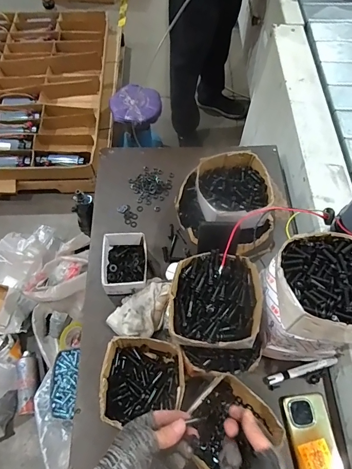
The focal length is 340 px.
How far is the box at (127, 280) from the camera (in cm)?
74.2
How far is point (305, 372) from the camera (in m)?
0.65
